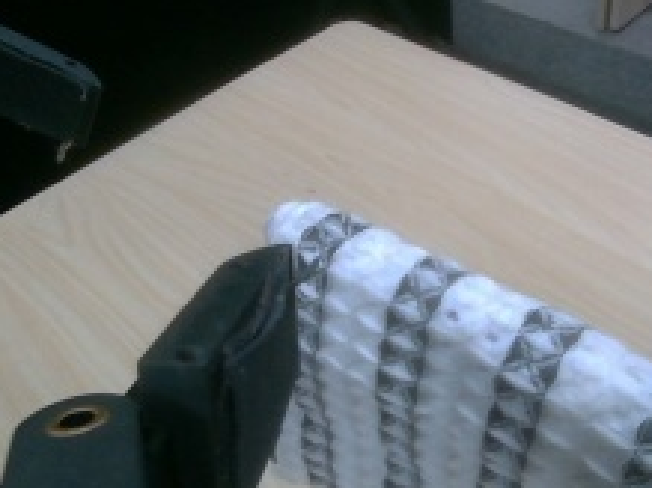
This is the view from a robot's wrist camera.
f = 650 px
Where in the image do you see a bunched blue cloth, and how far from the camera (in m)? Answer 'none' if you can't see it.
none
Where in the image do you see the cloth, and how far from the camera (in m)? Answer 'none' if you can't see it.
x=492, y=409, 0.160 meters
Checking: how far is the spot at x=376, y=355 from my camera right now, in m?
0.182
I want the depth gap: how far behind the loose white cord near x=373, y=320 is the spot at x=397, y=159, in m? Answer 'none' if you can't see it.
none
